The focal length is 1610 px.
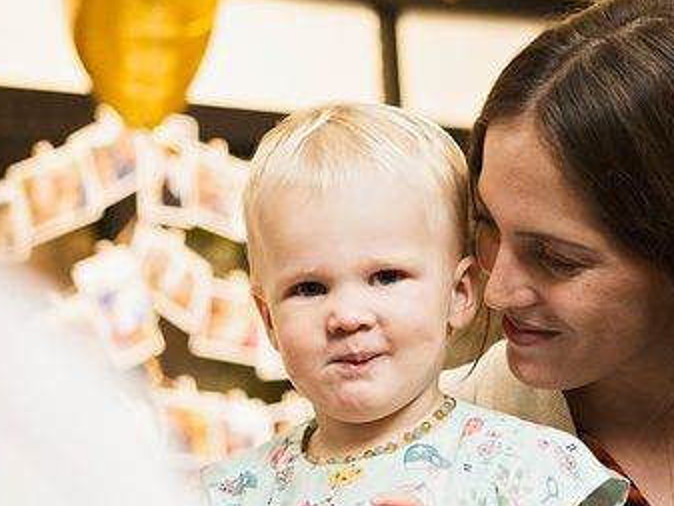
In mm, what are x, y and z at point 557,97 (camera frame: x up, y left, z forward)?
(187, -264, 1928)

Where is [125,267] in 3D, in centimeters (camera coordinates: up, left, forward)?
(-5, 74, 563)

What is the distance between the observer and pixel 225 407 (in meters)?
5.76

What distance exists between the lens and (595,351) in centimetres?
191

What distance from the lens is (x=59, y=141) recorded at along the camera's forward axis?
5461 millimetres

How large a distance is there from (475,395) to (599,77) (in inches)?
19.3

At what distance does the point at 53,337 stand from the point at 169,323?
5198 millimetres

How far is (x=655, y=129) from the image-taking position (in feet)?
6.24

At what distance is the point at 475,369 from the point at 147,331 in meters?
3.47

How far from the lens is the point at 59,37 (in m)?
5.48

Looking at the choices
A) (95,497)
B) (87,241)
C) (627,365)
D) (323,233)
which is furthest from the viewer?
(87,241)

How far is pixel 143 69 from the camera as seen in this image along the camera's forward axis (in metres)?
4.47

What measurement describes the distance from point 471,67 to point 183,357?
198 centimetres

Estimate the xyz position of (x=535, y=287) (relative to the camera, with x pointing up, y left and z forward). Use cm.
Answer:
(-4, -23, 190)

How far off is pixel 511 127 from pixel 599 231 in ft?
0.54

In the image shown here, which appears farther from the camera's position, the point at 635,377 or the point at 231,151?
the point at 231,151

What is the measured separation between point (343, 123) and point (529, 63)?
328 millimetres

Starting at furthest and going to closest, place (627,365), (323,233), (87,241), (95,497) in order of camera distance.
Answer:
(87,241)
(627,365)
(323,233)
(95,497)

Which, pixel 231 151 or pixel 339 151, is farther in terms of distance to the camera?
pixel 231 151

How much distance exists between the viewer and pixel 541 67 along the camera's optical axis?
197 cm

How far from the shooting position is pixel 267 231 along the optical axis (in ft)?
5.77

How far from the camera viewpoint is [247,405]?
5.80m

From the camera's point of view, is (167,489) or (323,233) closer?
(167,489)
